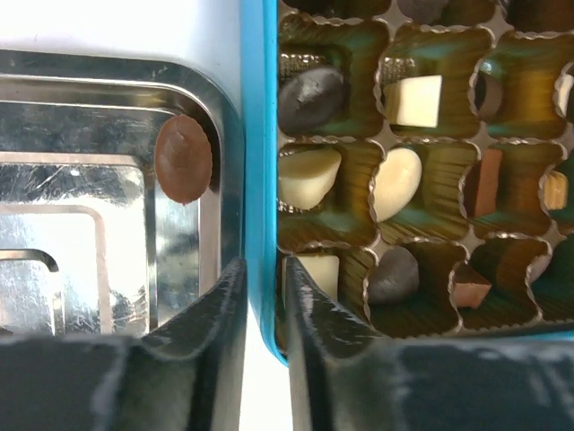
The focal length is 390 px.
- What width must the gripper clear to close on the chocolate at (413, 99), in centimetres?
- 2.2 centimetres
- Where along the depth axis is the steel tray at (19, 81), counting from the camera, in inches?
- 6.2 inches
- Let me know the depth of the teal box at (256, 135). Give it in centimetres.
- 14.2 centimetres
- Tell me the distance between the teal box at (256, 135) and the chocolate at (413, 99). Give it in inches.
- 2.8 inches
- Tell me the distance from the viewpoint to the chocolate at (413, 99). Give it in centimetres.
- 16.4 centimetres
